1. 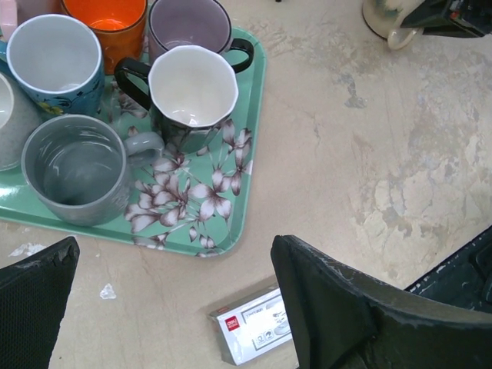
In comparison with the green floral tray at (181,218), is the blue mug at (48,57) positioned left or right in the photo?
left
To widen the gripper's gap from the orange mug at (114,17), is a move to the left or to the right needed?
right
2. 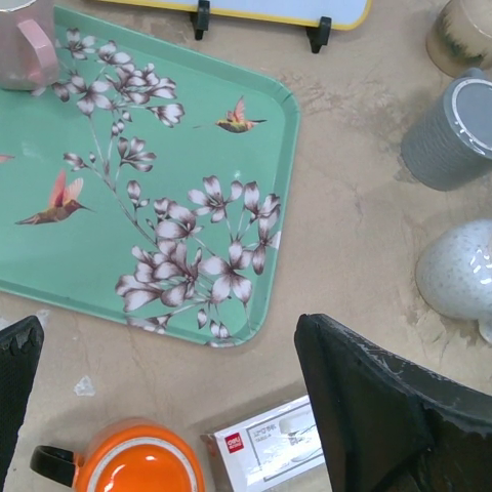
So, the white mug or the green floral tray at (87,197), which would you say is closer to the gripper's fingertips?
the green floral tray
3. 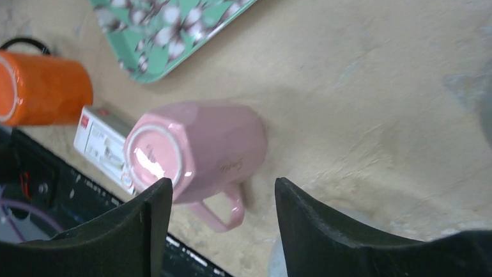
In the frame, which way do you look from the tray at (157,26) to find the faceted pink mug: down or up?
down
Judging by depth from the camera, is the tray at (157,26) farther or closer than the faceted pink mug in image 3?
farther
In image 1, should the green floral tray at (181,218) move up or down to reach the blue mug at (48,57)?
up
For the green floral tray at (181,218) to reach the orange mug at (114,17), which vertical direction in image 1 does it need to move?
up
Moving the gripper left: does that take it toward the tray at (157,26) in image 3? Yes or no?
yes
